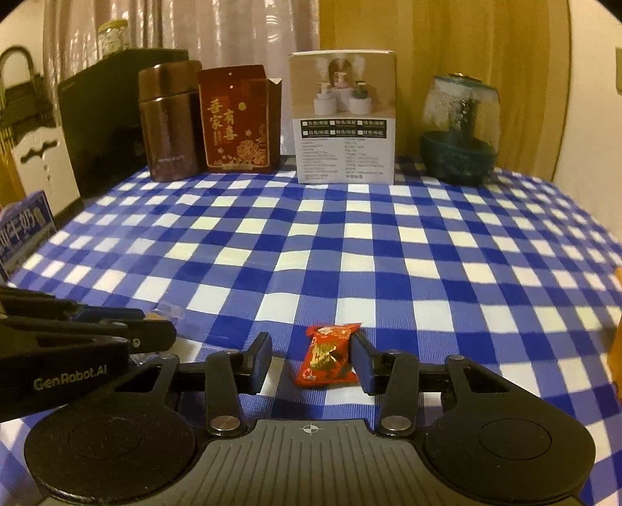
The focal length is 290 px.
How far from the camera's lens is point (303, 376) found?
0.15m

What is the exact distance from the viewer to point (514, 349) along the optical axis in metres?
0.15

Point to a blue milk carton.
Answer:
[23, 230]

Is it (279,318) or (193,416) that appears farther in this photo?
(279,318)

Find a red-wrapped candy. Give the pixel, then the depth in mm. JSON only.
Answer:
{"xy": [327, 355], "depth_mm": 148}

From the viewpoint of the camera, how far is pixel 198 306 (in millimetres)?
201

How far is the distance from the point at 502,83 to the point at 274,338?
0.55 m

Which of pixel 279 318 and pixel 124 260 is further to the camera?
pixel 124 260

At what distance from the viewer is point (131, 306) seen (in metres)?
0.20

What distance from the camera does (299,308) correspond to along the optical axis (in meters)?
0.20

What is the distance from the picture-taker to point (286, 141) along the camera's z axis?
46.0 centimetres

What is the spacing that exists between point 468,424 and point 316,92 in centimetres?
36.2

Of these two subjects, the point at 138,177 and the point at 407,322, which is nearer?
the point at 407,322

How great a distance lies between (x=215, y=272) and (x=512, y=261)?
27.6 centimetres

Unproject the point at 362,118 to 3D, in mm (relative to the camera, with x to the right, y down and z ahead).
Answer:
(65, -186, 321)

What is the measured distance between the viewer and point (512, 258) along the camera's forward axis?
23.7 cm

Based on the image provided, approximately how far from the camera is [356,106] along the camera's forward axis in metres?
0.31

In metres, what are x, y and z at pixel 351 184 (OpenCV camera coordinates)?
(0.055, -0.112, 0.373)

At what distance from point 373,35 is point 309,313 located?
44.6 centimetres
